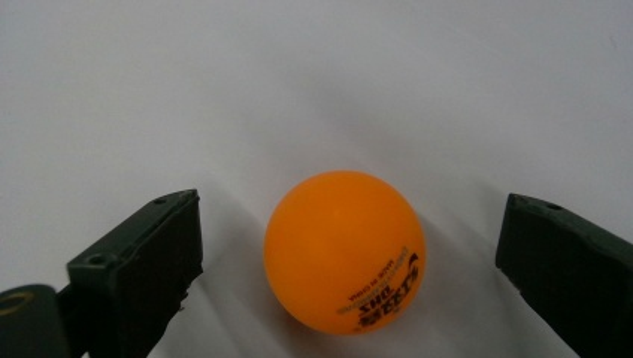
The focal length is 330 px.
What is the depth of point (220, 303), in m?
0.095
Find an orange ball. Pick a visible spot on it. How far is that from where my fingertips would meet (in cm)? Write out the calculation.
Where the fingertips would meet: at (341, 203), depth ~ 11.2 cm
Orange ball: at (344, 251), depth ~ 6.7 cm
Forward = object depth - fingertip depth = 6.7 - 11.2 = -4.5 cm
Right of the fingertips ~ -0.3 cm
Down from the fingertips ~ 0.6 cm
Total distance = sqrt(forward**2 + right**2 + down**2) = sqrt((-4.5)**2 + (-0.3)**2 + 0.6**2) = 4.5 cm
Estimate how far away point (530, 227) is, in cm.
7.4
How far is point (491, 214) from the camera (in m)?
0.104
